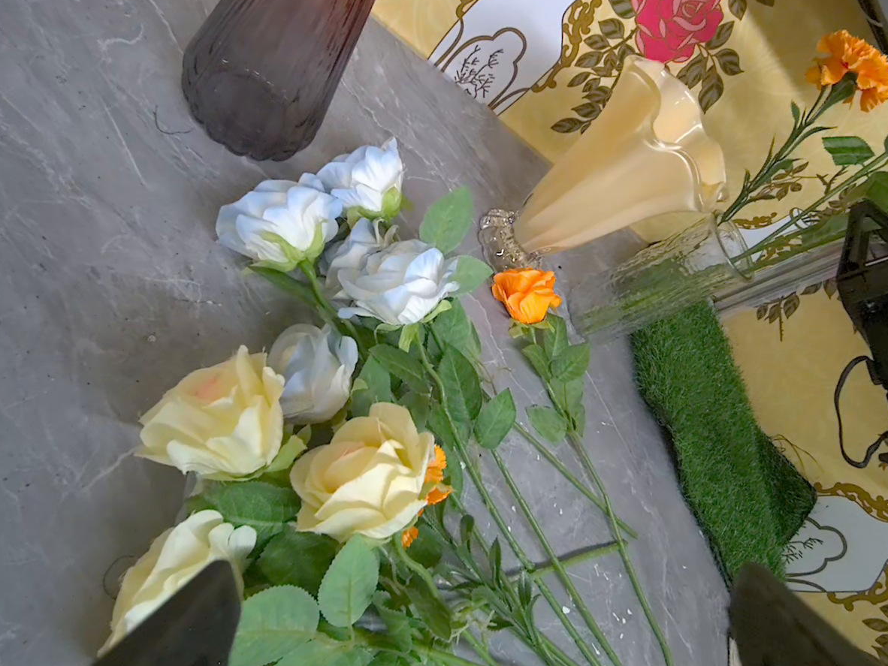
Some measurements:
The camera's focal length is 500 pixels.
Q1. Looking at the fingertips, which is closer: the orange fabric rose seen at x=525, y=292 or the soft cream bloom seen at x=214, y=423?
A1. The soft cream bloom.

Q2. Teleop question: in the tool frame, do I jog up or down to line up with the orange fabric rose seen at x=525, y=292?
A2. Down.

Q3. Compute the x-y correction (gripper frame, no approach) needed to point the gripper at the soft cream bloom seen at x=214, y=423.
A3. Left 125 mm, then down 67 mm.

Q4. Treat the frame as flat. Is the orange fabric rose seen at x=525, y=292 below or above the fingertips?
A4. Above.

